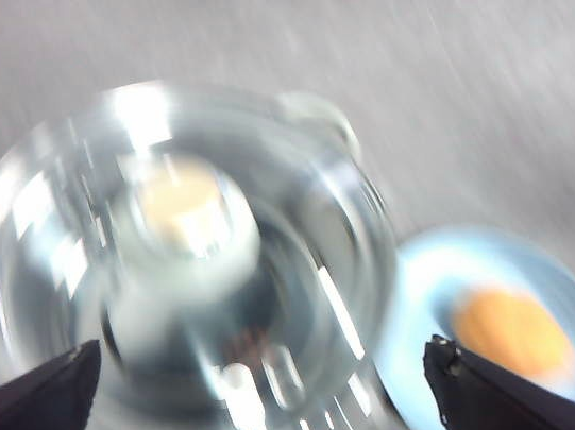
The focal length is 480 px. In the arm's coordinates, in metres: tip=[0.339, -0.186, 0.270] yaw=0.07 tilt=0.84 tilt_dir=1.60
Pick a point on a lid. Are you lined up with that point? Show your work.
Lid: at (197, 228)
Going straight down, the gripper lands at: (254, 425)
Gap right in the image: about -0.028 m
Gap up in the image: about 0.080 m
Image right, in the arm's axes = (cos(yaw), sin(yaw)) = (cos(0.07), sin(0.07)) = (0.998, 0.070)
Image up, in the arm's axes = (-sin(yaw), cos(yaw)) = (-0.070, 0.998)
Move = gap right * image right + gap up * image up = -0.028 * (0.998, 0.070) + 0.080 * (-0.070, 0.998) = (-0.034, 0.078) m
New position = tip + move = (0.339, -0.186) + (-0.034, 0.078) = (0.305, -0.108) m
Distance to move = sqrt((-0.034)^2 + 0.078^2) = 0.085 m
Lined up (within 0.02 m)? 0.085 >= 0.02, so no
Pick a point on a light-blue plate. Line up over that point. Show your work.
Light-blue plate: at (444, 262)
Going straight down, the gripper lands at: (254, 425)
Gap right in the image: about 0.170 m
Gap up in the image: about 0.155 m
Image right, in the arm's axes = (cos(yaw), sin(yaw)) = (cos(0.07), sin(0.07)) = (0.998, 0.070)
Image up, in the arm's axes = (-sin(yaw), cos(yaw)) = (-0.070, 0.998)
Move = gap right * image right + gap up * image up = 0.170 * (0.998, 0.070) + 0.155 * (-0.070, 0.998) = (0.159, 0.167) m
New position = tip + move = (0.339, -0.186) + (0.159, 0.167) = (0.498, -0.019) m
Distance to move = sqrt(0.159^2 + 0.167^2) = 0.231 m
Lined up before the move (within 0.02 m)? 0.231 >= 0.02, so no
